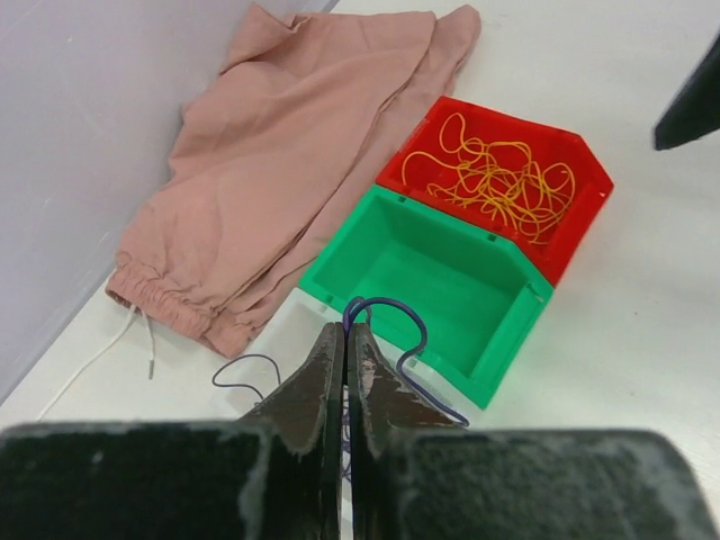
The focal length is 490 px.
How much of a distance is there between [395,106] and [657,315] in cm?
35.2

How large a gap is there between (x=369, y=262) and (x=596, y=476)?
1.497ft

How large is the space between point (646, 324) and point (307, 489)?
0.438 meters

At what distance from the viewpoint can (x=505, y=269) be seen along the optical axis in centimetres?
41.0

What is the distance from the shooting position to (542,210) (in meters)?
0.471

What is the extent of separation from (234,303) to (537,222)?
303 mm

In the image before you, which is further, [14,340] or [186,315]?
[14,340]

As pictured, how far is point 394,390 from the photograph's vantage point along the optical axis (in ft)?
0.301

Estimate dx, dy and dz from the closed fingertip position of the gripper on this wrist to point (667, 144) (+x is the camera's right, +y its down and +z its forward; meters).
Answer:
(0.141, -0.075, 0.067)

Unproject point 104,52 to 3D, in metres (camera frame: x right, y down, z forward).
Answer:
(-0.273, -0.232, 0.511)

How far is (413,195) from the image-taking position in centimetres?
43.2

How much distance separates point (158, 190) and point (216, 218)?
0.150 m

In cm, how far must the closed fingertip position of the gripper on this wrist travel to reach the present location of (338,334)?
1.9

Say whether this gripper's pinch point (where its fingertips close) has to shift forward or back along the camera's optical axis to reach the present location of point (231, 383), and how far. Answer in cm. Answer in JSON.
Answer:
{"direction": "forward", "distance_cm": 24.3}

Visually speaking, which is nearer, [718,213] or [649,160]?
[718,213]

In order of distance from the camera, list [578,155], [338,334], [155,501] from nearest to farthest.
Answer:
[155,501], [338,334], [578,155]

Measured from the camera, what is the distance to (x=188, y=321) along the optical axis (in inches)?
18.45

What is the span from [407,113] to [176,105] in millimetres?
292

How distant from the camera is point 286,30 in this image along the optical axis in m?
0.622

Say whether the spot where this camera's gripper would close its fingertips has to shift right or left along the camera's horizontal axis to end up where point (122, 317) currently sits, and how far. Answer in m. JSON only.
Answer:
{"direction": "left", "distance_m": 0.269}

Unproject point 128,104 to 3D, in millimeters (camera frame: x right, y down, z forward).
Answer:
(-267, -192, 554)

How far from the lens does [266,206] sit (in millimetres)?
529

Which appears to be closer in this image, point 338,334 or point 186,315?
point 338,334

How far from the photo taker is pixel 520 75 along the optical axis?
0.570m

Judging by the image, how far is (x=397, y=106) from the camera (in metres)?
0.573

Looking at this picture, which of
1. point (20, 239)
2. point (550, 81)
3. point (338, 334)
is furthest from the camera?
point (550, 81)

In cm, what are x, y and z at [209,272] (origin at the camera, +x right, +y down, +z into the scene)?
(-15.2, 0.3, 49.0)
